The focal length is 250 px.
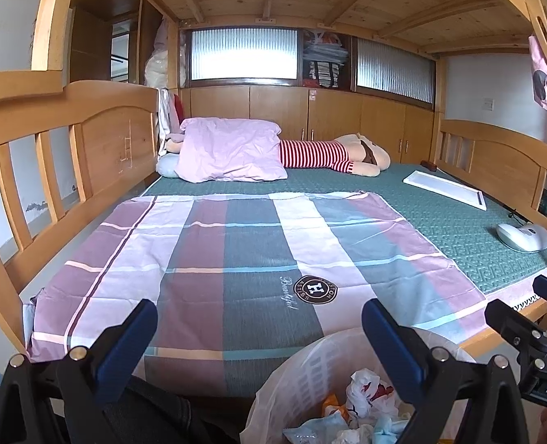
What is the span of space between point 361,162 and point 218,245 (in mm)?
1010

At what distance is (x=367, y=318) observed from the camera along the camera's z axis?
102 mm

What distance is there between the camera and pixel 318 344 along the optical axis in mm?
287

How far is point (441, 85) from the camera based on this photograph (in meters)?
1.414

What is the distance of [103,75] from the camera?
2022 millimetres

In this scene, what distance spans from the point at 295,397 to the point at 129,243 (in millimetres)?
527

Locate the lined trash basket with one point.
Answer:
(289,381)

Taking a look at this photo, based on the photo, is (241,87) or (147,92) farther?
(241,87)

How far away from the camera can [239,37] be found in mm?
1346

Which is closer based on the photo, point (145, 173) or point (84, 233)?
point (84, 233)

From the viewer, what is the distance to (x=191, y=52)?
136.0 cm

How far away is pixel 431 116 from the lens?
158.7cm

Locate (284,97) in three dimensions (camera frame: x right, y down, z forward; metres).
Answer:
(0.080, -0.809, 1.497)

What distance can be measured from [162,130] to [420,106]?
1.829 meters

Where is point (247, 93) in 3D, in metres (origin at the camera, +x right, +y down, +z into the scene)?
(-0.158, -0.834, 1.464)

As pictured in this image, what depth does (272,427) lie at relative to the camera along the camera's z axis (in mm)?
212

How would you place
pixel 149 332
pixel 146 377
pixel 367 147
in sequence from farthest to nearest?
pixel 367 147
pixel 146 377
pixel 149 332

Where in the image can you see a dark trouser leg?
[154, 430]

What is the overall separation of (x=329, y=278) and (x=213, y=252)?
26.3 cm
